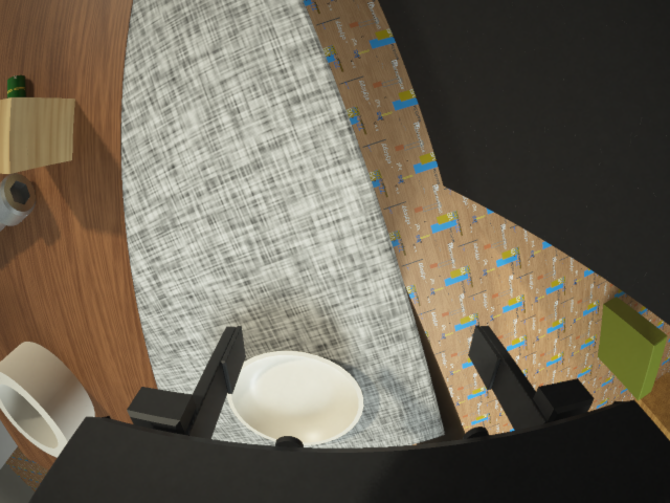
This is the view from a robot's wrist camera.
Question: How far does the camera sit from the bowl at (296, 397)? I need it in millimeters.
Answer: Looks like 205 mm.

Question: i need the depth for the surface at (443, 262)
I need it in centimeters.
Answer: 105.7 cm.

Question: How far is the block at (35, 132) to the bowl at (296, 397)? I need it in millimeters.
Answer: Approximately 226 mm.

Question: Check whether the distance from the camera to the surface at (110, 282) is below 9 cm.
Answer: no

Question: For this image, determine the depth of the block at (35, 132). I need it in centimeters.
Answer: I'd say 11.7 cm.

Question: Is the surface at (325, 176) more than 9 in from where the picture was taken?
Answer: no

